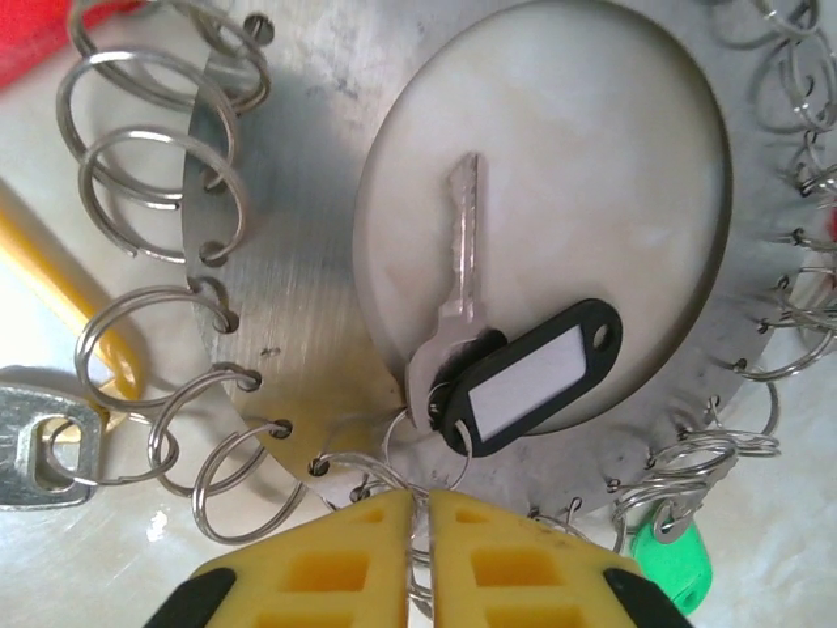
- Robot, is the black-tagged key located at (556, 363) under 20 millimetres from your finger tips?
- no
